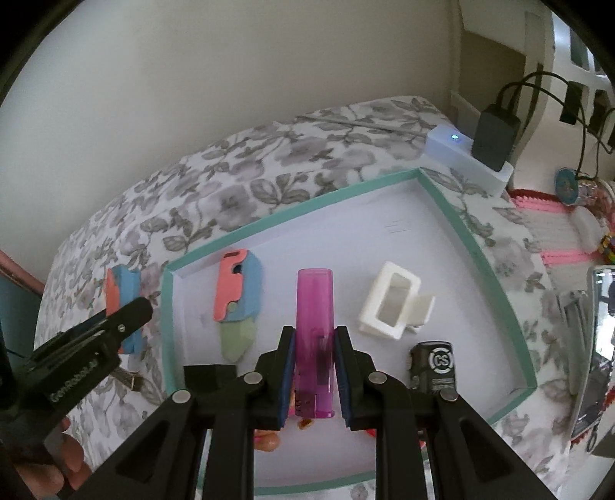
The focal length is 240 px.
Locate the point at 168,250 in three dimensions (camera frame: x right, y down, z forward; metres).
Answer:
(-0.194, -0.028, 0.279)

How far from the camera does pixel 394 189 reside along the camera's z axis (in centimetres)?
22.1

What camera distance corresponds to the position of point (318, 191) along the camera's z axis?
0.842 ft

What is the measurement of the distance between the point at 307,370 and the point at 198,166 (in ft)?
1.293

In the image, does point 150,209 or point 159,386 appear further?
point 150,209

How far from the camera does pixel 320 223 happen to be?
0.762 ft

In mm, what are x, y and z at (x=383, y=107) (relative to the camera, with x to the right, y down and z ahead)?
(123, -280, 321)

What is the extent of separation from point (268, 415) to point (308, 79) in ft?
1.572

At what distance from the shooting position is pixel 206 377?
0.160 meters

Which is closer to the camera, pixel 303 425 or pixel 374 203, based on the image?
pixel 303 425

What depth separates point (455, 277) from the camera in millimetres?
180

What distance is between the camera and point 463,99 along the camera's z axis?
0.297m

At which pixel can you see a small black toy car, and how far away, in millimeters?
(434, 365), 128 millimeters

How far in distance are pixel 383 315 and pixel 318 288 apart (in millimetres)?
64

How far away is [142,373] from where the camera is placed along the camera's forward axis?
210mm

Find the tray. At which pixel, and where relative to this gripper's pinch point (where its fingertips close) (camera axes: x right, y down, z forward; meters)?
(445,207), offset (0.122, -0.094, 0.058)

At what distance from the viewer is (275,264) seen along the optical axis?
224mm

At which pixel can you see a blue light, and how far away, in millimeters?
[455,136], 217 millimeters

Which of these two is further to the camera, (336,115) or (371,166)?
(336,115)

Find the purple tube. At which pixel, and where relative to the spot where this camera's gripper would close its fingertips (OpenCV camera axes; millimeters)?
[314,312], offset (1, -15, -10)

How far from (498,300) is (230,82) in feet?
1.665
